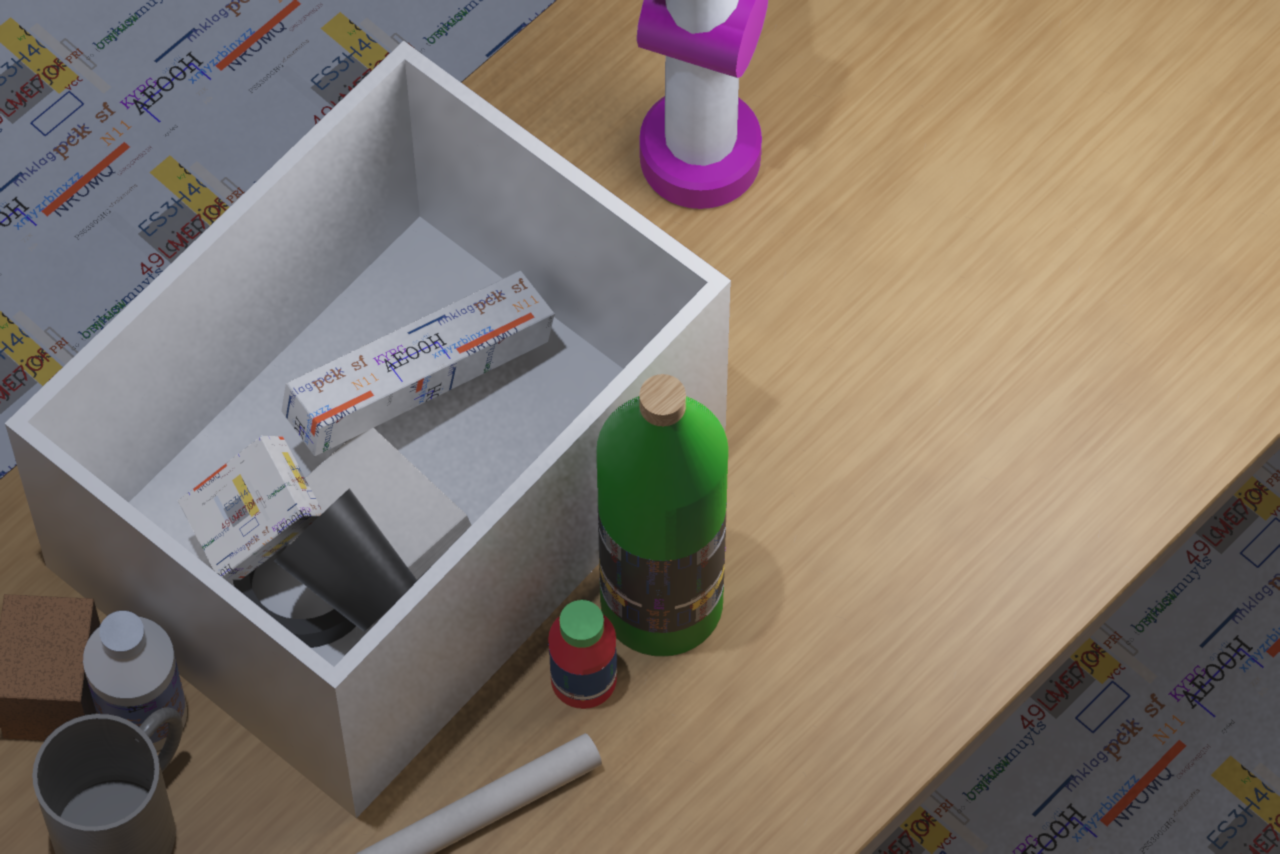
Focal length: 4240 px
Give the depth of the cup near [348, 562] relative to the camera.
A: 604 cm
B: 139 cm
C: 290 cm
C: 290 cm
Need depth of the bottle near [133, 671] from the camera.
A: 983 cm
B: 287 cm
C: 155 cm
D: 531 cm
B: 287 cm
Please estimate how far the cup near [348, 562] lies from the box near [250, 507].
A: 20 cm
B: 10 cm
B: 10 cm
